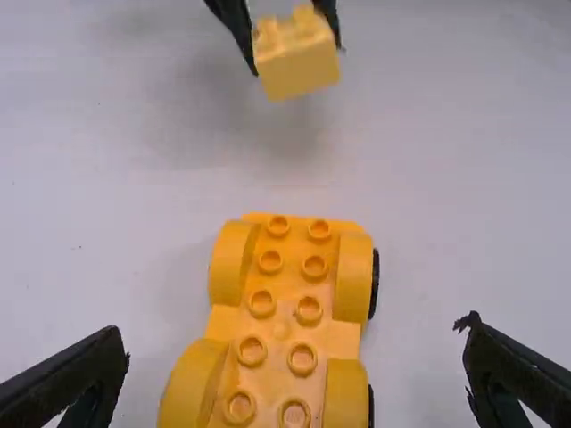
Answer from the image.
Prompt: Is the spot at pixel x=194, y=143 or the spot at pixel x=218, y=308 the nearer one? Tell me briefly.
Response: That would be the spot at pixel x=218, y=308.

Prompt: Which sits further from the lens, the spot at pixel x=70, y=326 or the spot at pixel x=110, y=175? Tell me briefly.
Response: The spot at pixel x=110, y=175 is more distant.

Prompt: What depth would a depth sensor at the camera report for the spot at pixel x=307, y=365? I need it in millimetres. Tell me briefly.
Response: I'd say 107 mm.

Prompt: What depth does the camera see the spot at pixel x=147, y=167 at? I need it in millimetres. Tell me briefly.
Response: Approximately 196 mm.

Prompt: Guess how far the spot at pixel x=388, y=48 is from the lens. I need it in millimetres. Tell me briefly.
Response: Roughly 263 mm from the viewpoint.

